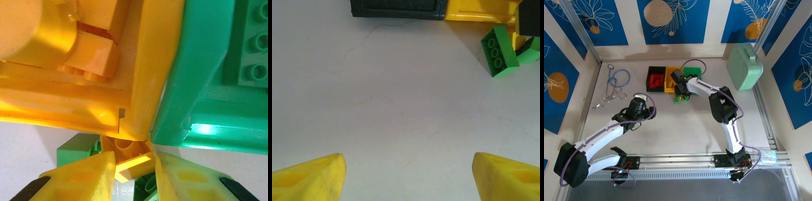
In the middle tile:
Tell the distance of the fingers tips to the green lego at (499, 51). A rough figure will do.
8 in
